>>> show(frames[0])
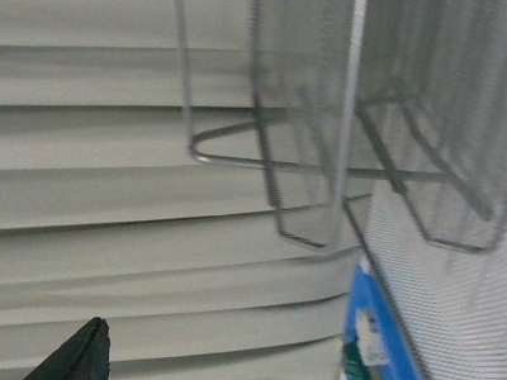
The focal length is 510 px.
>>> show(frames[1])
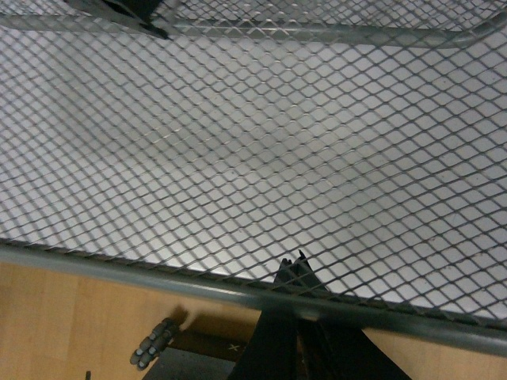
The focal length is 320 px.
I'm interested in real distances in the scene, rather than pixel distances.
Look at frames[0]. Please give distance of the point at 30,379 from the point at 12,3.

55.5 centimetres

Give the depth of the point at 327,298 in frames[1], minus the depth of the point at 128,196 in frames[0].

-60.2 centimetres

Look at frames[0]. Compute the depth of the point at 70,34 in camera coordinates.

56.0 centimetres

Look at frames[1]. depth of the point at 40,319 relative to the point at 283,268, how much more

86.9 centimetres

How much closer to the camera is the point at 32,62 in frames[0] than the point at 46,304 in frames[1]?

37.9 centimetres

